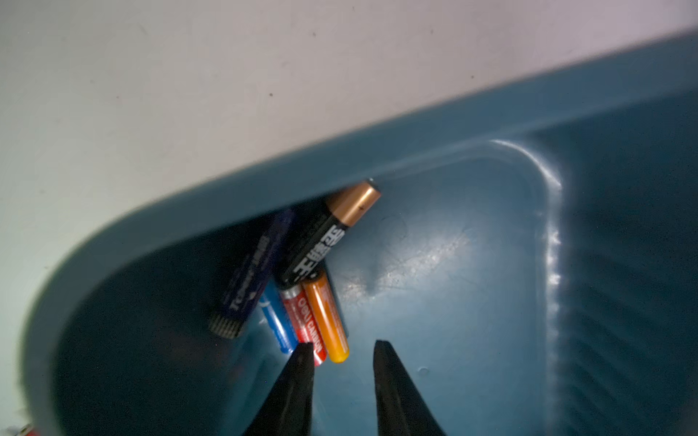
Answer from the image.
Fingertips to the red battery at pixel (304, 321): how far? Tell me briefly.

About 2.8 cm from the red battery at pixel (304, 321).

